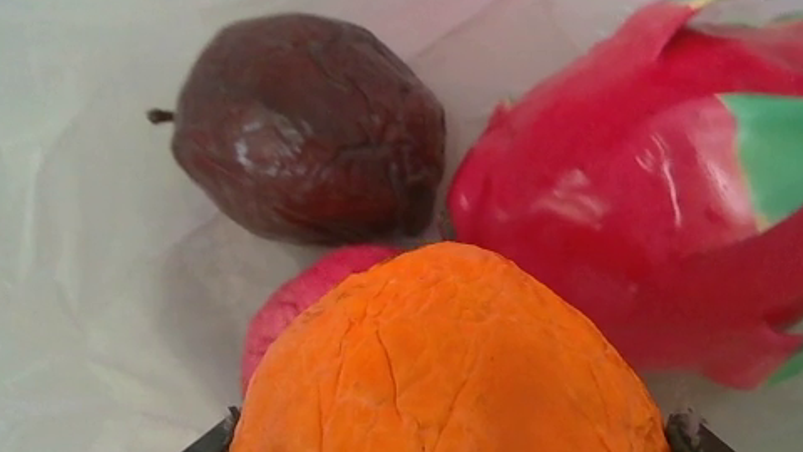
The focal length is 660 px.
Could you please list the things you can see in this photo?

There is a dark purple fruit, a red dragon fruit with green tips, an orange fruit-like object and a pink rounded object on a pale surface.

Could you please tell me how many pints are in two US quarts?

Four US pints

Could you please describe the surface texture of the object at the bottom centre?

Wrinkled, with creases

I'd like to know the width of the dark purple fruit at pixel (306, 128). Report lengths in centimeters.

about 8.0 centimetres

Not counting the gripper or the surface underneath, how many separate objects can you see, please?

There are four objects in view.

